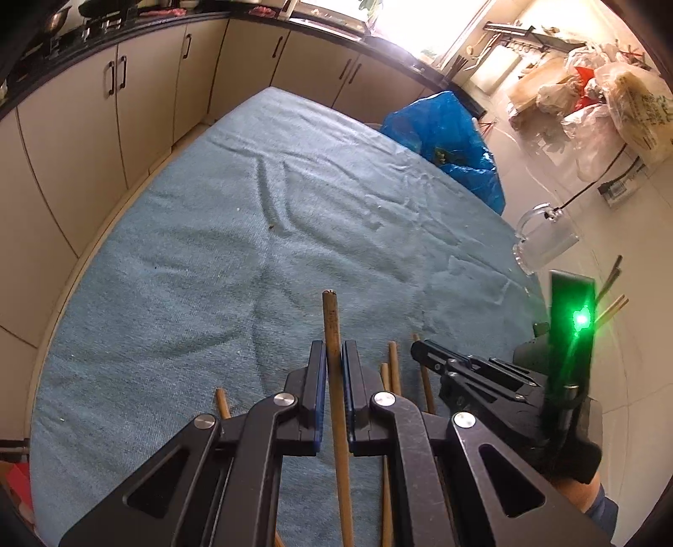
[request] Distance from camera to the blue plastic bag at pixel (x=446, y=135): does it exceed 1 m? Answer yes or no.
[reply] no
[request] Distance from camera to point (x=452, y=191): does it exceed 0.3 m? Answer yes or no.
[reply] yes
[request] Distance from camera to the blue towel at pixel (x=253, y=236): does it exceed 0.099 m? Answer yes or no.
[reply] yes
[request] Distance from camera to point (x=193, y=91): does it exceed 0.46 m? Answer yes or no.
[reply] yes
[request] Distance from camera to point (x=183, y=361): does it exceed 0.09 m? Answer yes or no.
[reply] yes
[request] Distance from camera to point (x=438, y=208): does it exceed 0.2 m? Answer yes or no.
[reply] yes
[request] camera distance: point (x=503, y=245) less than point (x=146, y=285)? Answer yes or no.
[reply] no
